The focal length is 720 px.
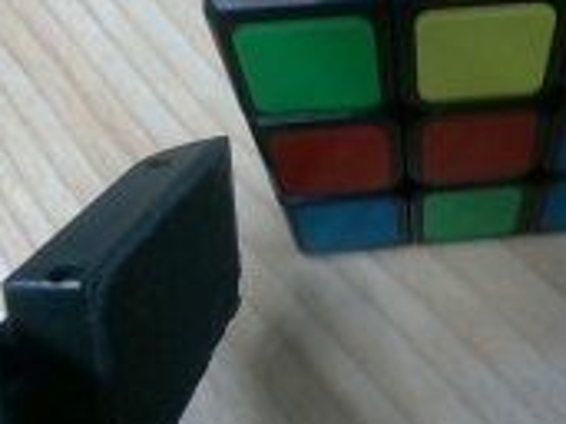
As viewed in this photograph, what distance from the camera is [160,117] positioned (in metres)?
0.14

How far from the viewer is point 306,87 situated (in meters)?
0.07

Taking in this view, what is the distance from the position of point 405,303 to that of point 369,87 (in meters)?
0.05

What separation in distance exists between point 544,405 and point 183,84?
0.09 meters

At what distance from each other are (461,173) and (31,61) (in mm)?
97

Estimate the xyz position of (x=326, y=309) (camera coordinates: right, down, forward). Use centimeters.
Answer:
(0.7, 1.5, 11.3)

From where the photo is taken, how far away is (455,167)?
0.08 meters

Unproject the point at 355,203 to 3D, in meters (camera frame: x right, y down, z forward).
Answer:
(0.011, -0.001, 0.103)

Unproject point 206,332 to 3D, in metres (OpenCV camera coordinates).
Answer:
(-0.008, 0.013, 0.085)

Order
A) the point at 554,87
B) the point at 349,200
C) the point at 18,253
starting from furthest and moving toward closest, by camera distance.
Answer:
the point at 18,253 → the point at 349,200 → the point at 554,87

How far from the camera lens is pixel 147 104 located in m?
0.14

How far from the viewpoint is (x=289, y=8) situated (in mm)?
62

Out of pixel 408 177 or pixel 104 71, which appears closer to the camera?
pixel 408 177

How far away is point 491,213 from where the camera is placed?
10.5cm

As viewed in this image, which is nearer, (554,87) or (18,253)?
(554,87)

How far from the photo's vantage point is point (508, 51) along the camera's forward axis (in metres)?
0.07

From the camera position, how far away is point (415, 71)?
0.07 m

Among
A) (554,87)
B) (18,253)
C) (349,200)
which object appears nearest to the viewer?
(554,87)

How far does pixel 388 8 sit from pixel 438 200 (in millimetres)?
45

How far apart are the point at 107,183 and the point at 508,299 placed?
7.0 centimetres

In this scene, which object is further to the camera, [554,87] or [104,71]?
[104,71]

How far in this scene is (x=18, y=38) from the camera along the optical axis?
152mm
